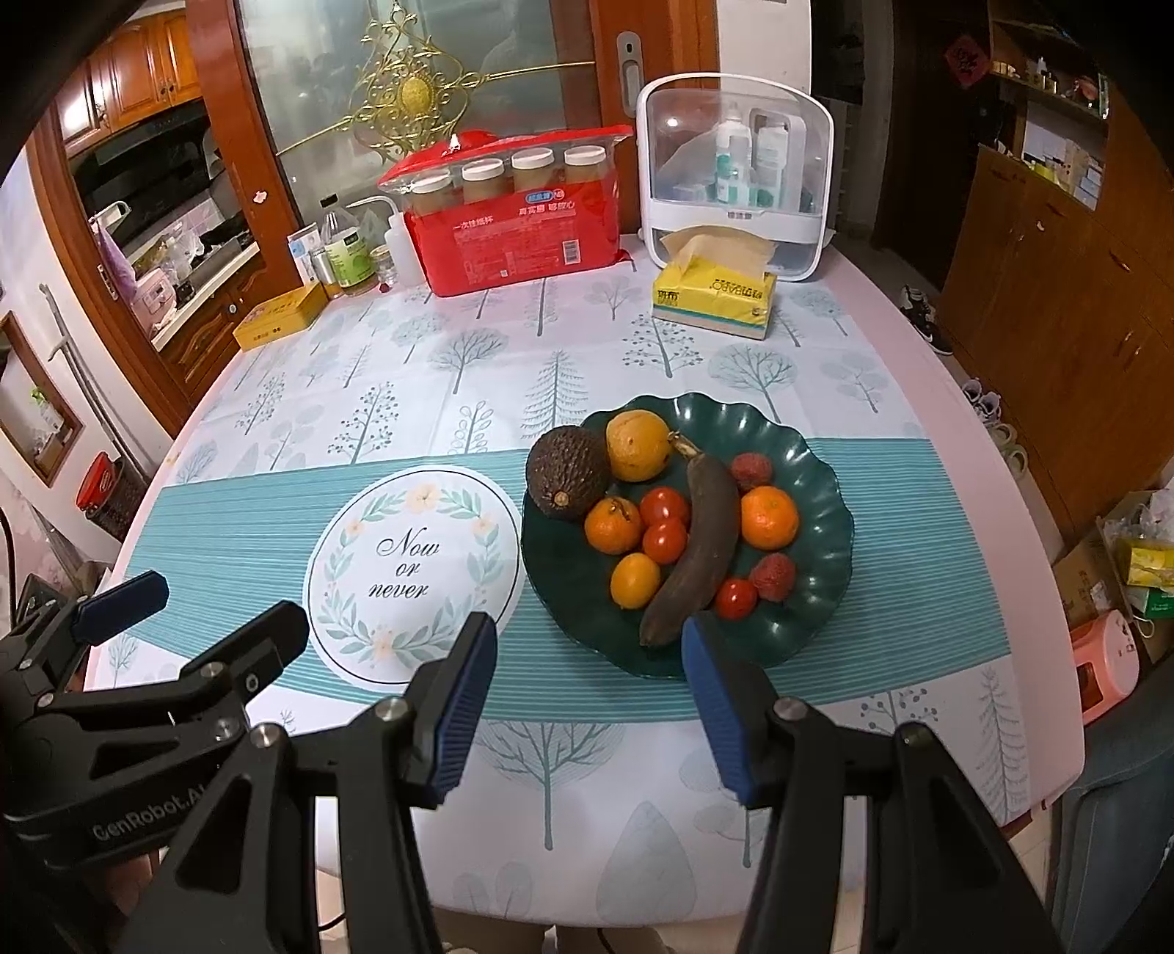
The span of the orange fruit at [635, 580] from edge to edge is 29 millimeters.
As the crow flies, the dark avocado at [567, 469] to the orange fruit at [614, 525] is 48 millimeters.
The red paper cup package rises 212 millimeters from the tabletop.
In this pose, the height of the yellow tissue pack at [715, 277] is 101 millimeters.
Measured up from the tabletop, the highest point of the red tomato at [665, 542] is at 42 millimeters.
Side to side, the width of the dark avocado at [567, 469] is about 57 millimeters.
